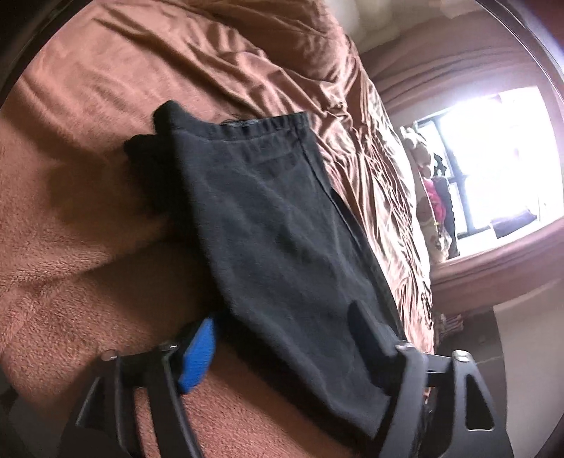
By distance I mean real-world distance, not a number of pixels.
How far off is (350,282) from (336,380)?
109 mm

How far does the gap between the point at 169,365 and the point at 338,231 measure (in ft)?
0.745

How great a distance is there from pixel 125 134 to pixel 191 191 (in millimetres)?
63

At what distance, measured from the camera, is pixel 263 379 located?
0.115 m

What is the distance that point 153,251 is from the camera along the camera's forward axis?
0.090 m

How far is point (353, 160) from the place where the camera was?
426mm

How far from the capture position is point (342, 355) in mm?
181

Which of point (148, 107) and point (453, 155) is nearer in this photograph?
point (148, 107)

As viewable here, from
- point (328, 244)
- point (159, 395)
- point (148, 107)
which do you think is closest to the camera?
point (159, 395)

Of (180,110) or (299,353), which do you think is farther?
(299,353)

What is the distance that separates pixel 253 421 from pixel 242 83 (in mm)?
313

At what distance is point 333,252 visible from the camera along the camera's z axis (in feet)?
0.698

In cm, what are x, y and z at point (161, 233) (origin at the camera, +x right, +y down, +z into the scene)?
(-5.8, -0.6, 9.3)

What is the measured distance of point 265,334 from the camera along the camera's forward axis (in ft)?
0.364

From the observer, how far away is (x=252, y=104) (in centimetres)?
19.0

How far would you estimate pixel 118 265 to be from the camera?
0.075m

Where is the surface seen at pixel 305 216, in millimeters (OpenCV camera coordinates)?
(21, -26, 197)
